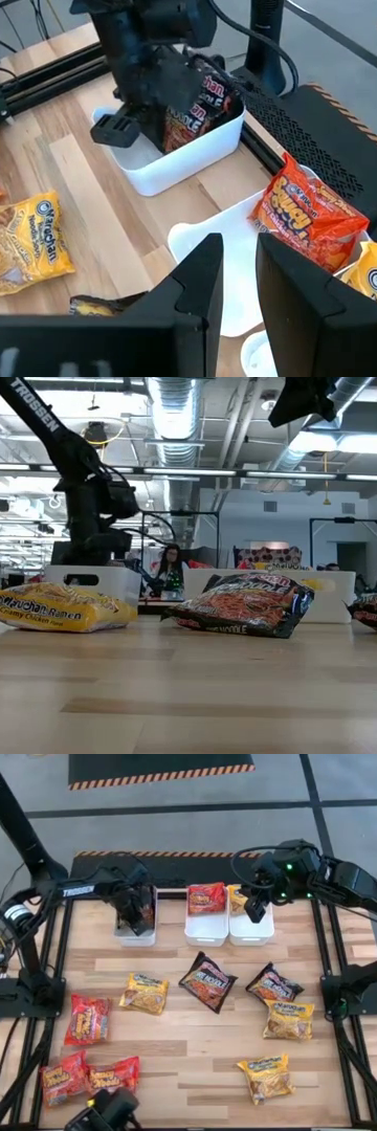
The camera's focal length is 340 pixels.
The side of the gripper that the white rectangular plastic bin at column 173, row 156 is on is the left.
Looking down the gripper's axis, the fingertips are behind the white rectangular plastic bin at column 173, row 156 by three hundred fifty-three millimetres.
